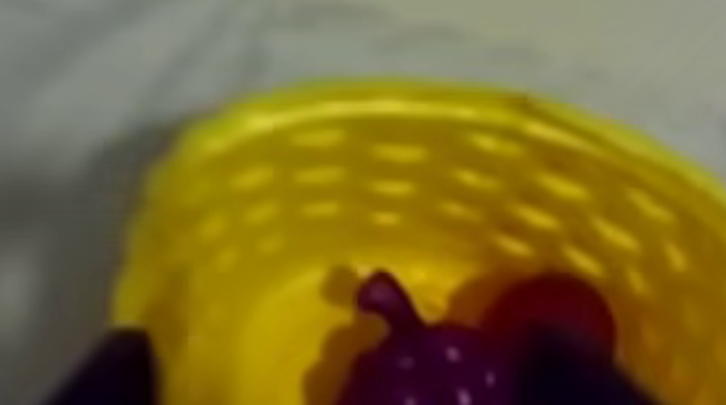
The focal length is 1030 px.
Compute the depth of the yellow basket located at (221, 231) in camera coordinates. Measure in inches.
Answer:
roughly 12.7 inches
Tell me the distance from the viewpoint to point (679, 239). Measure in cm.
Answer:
roughly 32.7 centimetres
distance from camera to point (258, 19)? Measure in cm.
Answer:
roughly 43.2 centimetres
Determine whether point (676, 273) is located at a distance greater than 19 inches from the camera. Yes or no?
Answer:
no
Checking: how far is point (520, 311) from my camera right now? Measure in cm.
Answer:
roughly 36.9 centimetres
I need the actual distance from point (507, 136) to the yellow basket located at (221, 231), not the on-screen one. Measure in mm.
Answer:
roughly 95 millimetres
